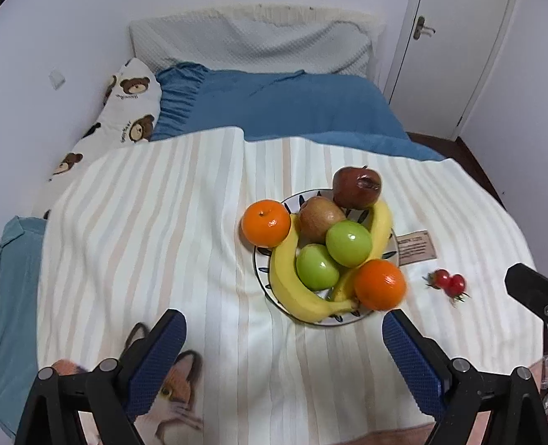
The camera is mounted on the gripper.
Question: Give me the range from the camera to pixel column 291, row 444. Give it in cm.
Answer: 20.4 cm.

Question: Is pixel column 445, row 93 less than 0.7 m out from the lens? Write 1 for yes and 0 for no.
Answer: 0

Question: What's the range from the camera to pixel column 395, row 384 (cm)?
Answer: 23.6 cm.

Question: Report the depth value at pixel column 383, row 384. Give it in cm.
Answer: 24.1 cm.

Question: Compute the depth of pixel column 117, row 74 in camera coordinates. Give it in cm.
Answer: 99.3 cm.

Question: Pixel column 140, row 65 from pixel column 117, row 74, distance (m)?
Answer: 0.135 m.

